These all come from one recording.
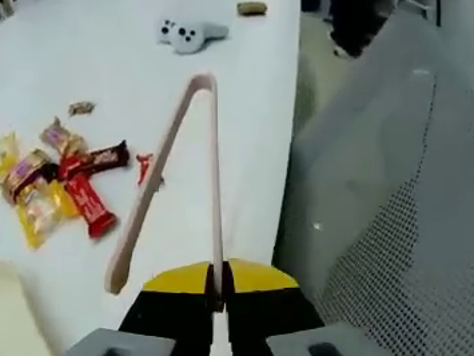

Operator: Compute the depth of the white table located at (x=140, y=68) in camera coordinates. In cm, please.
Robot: 46.8 centimetres
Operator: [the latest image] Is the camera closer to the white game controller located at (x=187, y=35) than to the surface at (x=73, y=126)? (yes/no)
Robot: no
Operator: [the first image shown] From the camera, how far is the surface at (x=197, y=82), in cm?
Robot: 18.4 centimetres
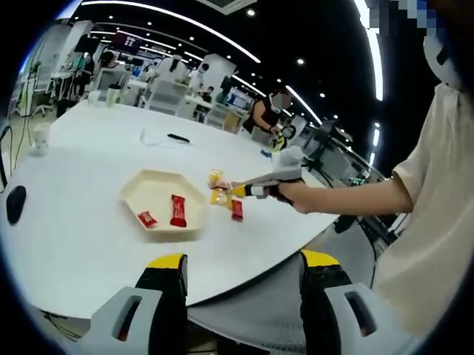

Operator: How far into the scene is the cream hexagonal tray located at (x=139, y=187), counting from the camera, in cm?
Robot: 33.8 centimetres
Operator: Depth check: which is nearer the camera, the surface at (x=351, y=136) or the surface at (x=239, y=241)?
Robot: the surface at (x=239, y=241)
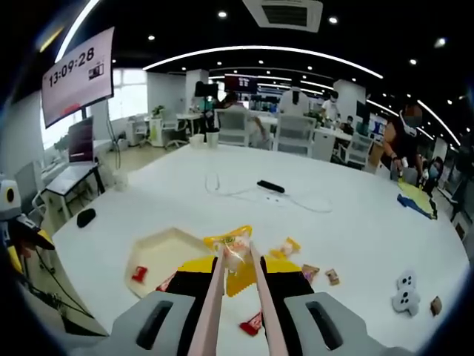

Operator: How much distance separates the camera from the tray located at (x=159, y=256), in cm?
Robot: 31.2 centimetres
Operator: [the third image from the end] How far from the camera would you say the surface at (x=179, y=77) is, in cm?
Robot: 45.2 centimetres
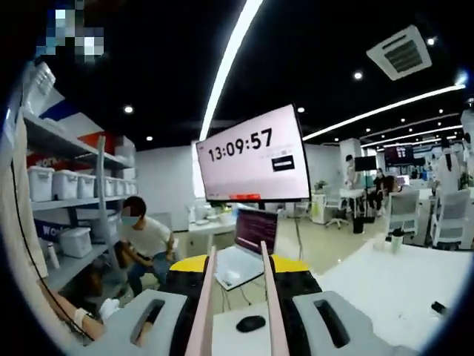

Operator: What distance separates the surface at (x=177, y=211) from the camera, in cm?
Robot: 403.6 centimetres
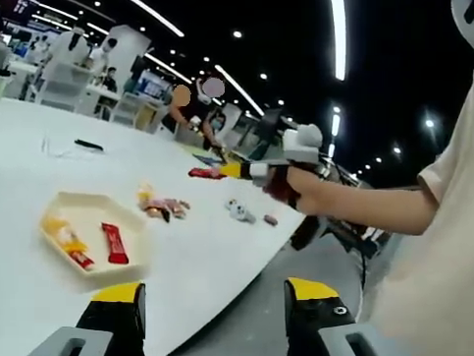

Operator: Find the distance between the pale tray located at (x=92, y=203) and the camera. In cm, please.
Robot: 35.2 centimetres
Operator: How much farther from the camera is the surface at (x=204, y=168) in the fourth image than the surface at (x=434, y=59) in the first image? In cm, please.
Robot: 66.7 centimetres
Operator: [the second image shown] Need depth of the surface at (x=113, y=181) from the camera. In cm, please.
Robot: 30.3 centimetres
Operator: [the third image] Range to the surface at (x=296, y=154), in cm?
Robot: 179.1 centimetres
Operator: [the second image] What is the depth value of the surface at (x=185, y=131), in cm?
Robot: 86.5 centimetres
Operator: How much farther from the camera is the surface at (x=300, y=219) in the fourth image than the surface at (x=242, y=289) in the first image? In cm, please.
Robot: 415.6 centimetres
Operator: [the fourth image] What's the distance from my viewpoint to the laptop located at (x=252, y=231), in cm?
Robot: 77.4 centimetres
